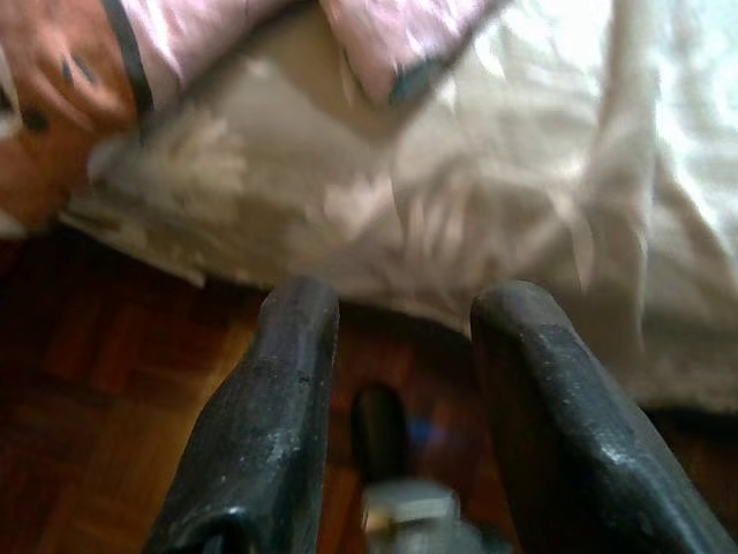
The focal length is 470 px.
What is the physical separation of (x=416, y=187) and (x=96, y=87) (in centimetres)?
17.8

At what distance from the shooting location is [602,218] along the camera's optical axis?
260 mm

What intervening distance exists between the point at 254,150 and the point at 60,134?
3.99 inches

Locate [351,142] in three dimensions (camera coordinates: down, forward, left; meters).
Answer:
(-0.075, 0.267, 0.012)

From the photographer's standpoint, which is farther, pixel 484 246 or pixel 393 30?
pixel 484 246

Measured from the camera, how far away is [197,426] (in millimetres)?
62

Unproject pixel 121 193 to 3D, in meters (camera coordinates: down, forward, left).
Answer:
(-0.055, 0.325, 0.175)

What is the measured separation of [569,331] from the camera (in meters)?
0.074

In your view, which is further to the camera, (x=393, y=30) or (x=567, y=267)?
(x=567, y=267)

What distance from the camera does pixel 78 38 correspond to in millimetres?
226

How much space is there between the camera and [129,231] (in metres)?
0.413

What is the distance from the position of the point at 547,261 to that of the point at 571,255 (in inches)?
0.54

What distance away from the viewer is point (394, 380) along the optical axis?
2.191 ft

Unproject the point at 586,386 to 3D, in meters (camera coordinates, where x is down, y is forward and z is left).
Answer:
(0.015, 0.062, -0.029)

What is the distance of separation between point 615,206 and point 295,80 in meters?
0.192

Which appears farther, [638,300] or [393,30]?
[638,300]

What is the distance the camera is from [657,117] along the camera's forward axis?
261mm

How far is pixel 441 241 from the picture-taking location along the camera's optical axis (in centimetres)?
28.5

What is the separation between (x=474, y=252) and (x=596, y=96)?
4.31 inches

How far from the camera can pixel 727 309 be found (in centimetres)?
27.6

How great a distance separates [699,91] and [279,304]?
0.295 meters
